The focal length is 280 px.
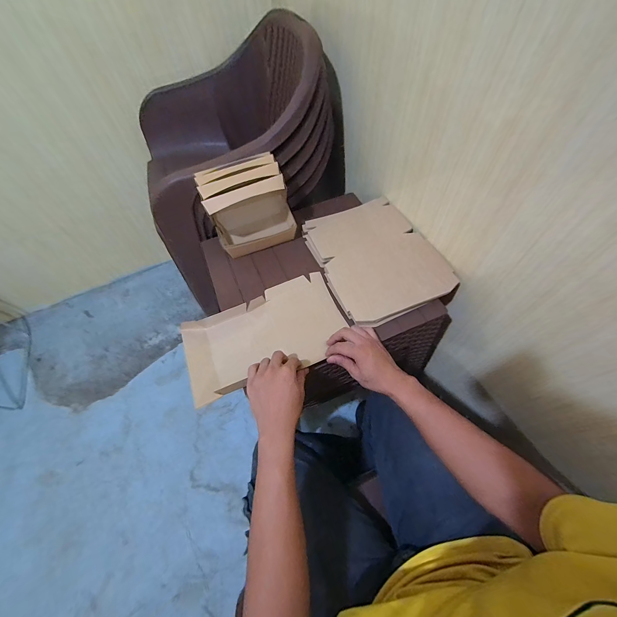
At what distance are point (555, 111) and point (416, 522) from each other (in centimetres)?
65.6

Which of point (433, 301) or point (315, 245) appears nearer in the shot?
point (433, 301)

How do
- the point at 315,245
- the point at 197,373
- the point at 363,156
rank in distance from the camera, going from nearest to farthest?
1. the point at 197,373
2. the point at 315,245
3. the point at 363,156

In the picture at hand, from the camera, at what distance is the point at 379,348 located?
50.5 centimetres

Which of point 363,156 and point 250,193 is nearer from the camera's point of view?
point 250,193

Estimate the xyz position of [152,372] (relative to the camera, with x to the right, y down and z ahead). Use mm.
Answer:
(-649, 268, 1186)

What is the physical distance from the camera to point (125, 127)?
41.68 inches

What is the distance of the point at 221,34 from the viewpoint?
96.1 centimetres

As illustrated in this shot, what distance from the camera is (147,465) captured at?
3.257 ft

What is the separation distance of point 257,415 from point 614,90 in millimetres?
586

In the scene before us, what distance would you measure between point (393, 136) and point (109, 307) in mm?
1394

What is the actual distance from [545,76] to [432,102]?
0.20 m

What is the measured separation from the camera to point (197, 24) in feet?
3.04

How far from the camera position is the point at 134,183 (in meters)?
1.18

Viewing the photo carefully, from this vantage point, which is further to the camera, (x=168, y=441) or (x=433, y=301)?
(x=168, y=441)

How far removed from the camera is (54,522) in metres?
0.94

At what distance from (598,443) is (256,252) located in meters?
0.76

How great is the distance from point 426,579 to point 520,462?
23.4 cm

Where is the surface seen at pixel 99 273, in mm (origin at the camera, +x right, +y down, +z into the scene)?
(-1028, -168, 1419)

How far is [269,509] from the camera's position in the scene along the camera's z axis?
1.198ft

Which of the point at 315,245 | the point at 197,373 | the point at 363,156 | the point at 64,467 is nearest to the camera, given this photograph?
the point at 197,373

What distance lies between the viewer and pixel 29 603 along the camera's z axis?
32.71 inches

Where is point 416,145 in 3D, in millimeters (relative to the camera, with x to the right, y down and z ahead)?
(224, -336, 589)
